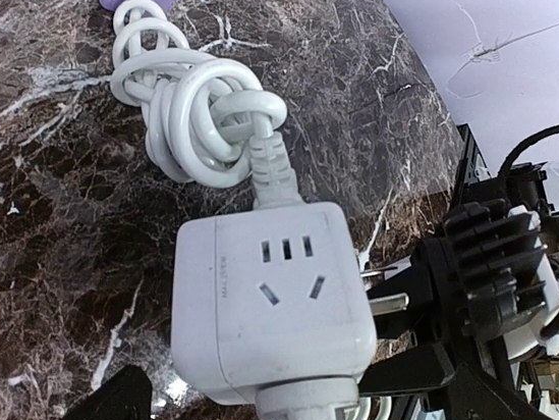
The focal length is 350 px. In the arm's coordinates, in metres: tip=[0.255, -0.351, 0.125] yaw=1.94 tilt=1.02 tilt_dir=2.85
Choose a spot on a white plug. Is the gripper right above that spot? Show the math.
White plug: pixel (275, 332)
Where the gripper would land: (310, 391)
Offset right in the image ≈ -0.013 m
Offset up in the image ≈ 0.018 m
Image right, in the arm's axes = (cos(yaw), sin(yaw)) = (cos(1.94), sin(1.94)) = (-0.361, 0.933)
Image up, in the arm's axes = (-sin(yaw), cos(yaw)) = (-0.933, -0.361)
Move = offset right * image right + offset up * image up = -0.013 * (-0.361, 0.933) + 0.018 * (-0.933, -0.361) = (-0.012, -0.019) m
Target = tip + move = (0.255, -0.351) + (-0.012, -0.019) = (0.243, -0.370) m
Length of the move = sqrt((-0.012)^2 + (-0.019)^2) = 0.022 m
Lined up (within 0.02 m)? 0.022 >= 0.02, so no
